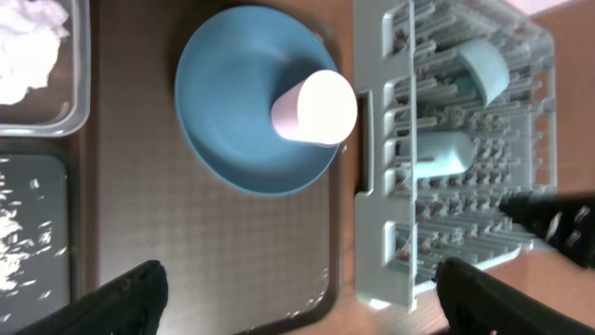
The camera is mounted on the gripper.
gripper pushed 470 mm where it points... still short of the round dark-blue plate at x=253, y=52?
No
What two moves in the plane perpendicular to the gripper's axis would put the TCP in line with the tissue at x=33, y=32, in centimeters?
Left 18.4 cm, up 6.5 cm
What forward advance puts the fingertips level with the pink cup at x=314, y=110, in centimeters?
23.0 cm
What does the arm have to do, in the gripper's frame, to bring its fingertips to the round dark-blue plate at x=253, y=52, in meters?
Left 0.055 m, up 0.038 m, forward 0.309 m
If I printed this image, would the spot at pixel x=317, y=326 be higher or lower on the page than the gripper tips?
Lower
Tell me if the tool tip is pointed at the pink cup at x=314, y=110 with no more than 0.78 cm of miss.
No
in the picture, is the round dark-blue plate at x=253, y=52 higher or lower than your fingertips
Higher
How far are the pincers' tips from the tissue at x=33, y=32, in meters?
0.251 m
